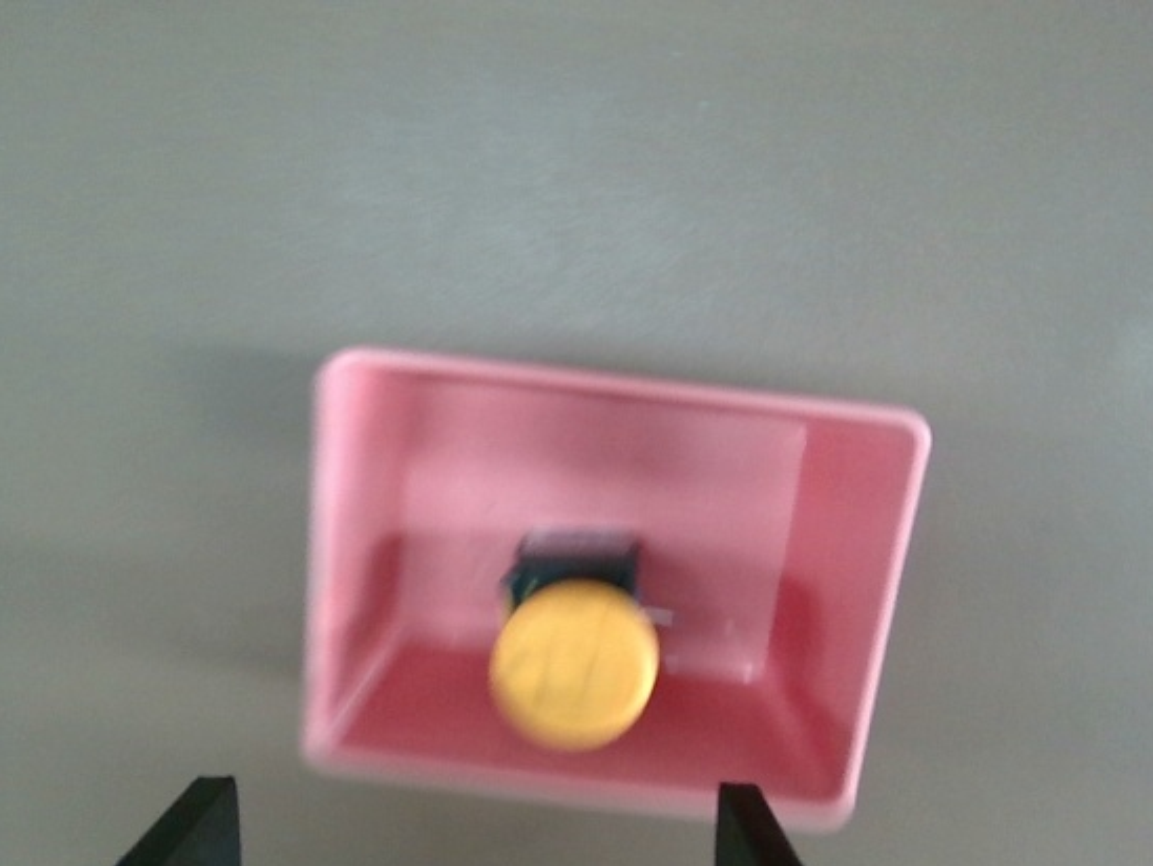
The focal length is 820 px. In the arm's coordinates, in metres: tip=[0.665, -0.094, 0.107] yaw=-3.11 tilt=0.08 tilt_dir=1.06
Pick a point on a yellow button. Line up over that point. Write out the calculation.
Yellow button: at (578, 650)
Spot straight below the gripper: (500, 716)
Error right in the image ≈ 0.020 m
Error up in the image ≈ 0.018 m
Image right, in the arm's axes = (cos(yaw), sin(yaw)) = (cos(-3.11), sin(-3.11)) = (-1.000, -0.032)
Image up, in the arm's axes = (-sin(yaw), cos(yaw)) = (0.032, -1.000)
Move = error right × image right + error up × image up = 0.020 × (-1.000, -0.032) + 0.018 × (0.032, -1.000) = (-0.019, -0.019) m
Goal = tip + move = (0.665, -0.094) + (-0.019, -0.019) = (0.646, -0.113) m
Distance to move = √((-0.019)² + (-0.019)²) = 0.027 m
Lined up already (within 0.02 m)? 0.027 ≥ 0.02, so no
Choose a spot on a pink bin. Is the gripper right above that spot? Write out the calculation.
Pink bin: at (769, 505)
Spot straight below the gripper: (500, 716)
Error right in the image ≈ 0.083 m
Error up in the image ≈ 0.040 m
Image right, in the arm's axes = (cos(yaw), sin(yaw)) = (cos(-3.11), sin(-3.11)) = (-1.000, -0.032)
Image up, in the arm's axes = (-sin(yaw), cos(yaw)) = (0.032, -1.000)
Move = error right × image right + error up × image up = 0.083 × (-1.000, -0.032) + 0.040 × (0.032, -1.000) = (-0.082, -0.043) m
Goal = tip + move = (0.665, -0.094) + (-0.082, -0.043) = (0.583, -0.137) m
Distance to move = √((-0.082)² + (-0.043)²) = 0.093 m
Lined up (within 0.02 m)? 0.093 ≥ 0.02, so no
